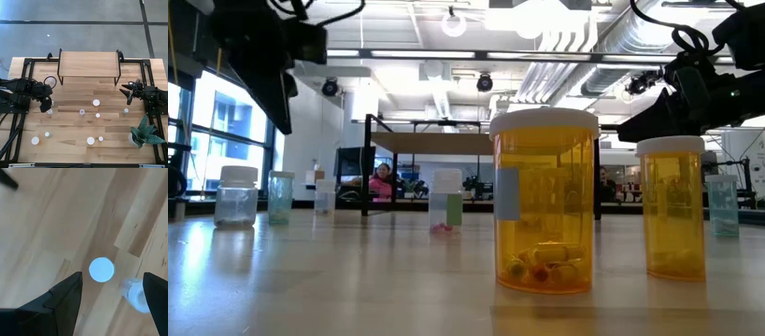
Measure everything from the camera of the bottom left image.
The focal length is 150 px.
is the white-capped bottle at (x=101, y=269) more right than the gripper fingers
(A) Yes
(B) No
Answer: (B)
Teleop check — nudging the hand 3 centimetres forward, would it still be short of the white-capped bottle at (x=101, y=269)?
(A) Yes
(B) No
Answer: (A)
